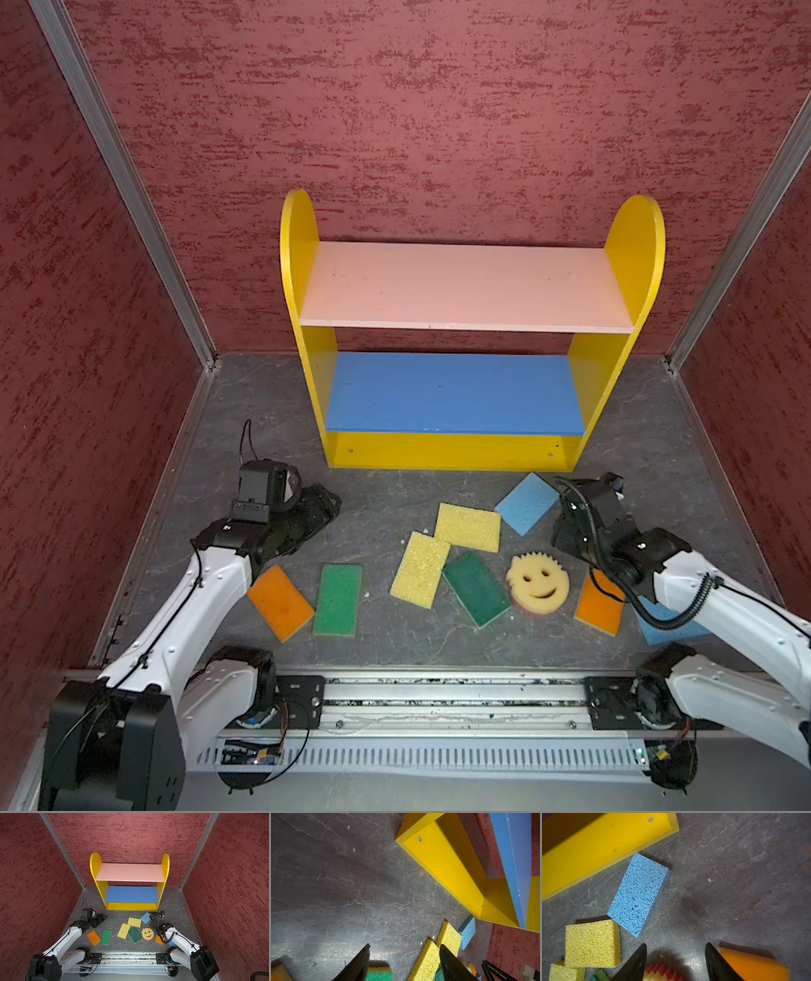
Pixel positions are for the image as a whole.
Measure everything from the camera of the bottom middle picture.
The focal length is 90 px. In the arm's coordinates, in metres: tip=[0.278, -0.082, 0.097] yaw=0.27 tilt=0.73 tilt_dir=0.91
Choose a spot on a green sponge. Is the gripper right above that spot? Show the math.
Green sponge: at (380, 975)
Where the gripper would land: (373, 925)
Offset right in the picture ≈ 0.003 m
Offset up in the picture ≈ -0.076 m
Picture right, in the arm's axes = (cos(yaw), sin(yaw)) = (cos(0.27), sin(0.27)) = (0.964, 0.267)
Picture up, in the arm's axes = (-sin(yaw), cos(yaw)) = (-0.267, 0.964)
Move = offset right × picture right + offset up × picture up = 0.003 × (0.964, 0.267) + (-0.076) × (-0.267, 0.964) = (0.023, -0.072) m
New position = tip + move = (0.278, -0.082) + (0.023, -0.072) = (0.301, -0.154) m
Length of the move = √(0.023² + (-0.072)²) = 0.076 m
Lined up (within 0.02 m)? 0.076 ≥ 0.02, so no
